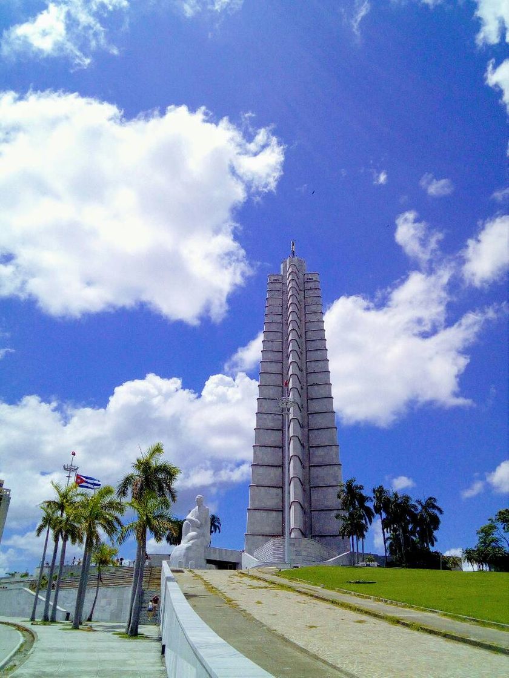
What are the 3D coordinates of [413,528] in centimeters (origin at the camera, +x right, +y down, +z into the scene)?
(1811, 2163, 5622)

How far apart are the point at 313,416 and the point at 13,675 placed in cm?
5747

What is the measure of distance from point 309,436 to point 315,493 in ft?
24.6

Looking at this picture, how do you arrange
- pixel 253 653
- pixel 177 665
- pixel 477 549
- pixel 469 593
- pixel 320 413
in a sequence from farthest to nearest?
pixel 320 413
pixel 477 549
pixel 469 593
pixel 253 653
pixel 177 665

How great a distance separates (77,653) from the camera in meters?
15.4

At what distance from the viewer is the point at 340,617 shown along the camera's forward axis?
13.6 metres

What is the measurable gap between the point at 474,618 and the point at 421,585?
1025 centimetres

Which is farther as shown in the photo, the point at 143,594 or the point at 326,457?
the point at 326,457

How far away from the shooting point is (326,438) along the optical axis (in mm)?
64812

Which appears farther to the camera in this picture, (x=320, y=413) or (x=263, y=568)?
(x=320, y=413)

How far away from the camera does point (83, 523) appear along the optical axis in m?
28.2

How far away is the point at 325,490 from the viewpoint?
203 feet

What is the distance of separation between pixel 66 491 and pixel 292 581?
18704mm

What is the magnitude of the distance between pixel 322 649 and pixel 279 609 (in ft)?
20.7

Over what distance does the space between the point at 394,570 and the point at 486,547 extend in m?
29.1

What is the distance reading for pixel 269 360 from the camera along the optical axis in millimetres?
71500

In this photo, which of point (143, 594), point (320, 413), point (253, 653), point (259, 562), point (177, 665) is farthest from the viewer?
point (320, 413)

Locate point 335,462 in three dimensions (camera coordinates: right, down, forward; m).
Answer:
(10.34, 15.84, 63.09)

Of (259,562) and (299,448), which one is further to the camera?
(299,448)

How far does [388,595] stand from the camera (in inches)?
714

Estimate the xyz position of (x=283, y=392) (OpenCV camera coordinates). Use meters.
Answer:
(4.04, 7.38, 67.94)

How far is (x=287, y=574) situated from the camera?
30047 mm

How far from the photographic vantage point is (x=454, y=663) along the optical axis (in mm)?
8227
